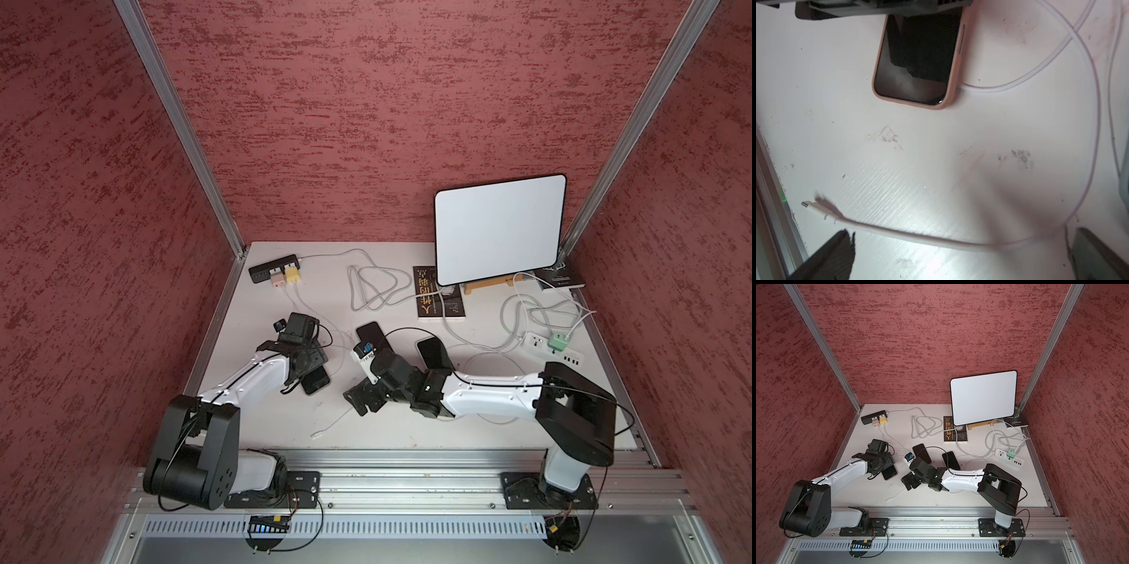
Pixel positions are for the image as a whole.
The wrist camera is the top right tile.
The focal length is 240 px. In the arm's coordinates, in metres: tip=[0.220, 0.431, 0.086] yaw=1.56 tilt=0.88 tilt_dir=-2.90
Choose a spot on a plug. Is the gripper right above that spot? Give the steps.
Plug: pixel (812, 206)
Spot straight below the gripper: (991, 231)
Gap right in the picture ≈ -0.149 m
Gap up in the picture ≈ 0.013 m
Picture right, in the arm's axes = (cos(yaw), sin(yaw)) = (cos(1.56), sin(1.56)) = (0.011, 1.000)
Picture up, in the arm's axes = (-sin(yaw), cos(yaw)) = (-1.000, 0.011)
Move = gap right × picture right + gap up × picture up = -0.149 × (0.011, 1.000) + 0.013 × (-1.000, 0.011) = (-0.015, -0.149) m
Goal = tip + move = (0.220, 0.431) + (-0.015, -0.149) = (0.205, 0.282) m
Length of the move = √((-0.015)² + (-0.149)²) = 0.150 m
Lined up (within 0.02 m)? 0.150 ≥ 0.02, so no
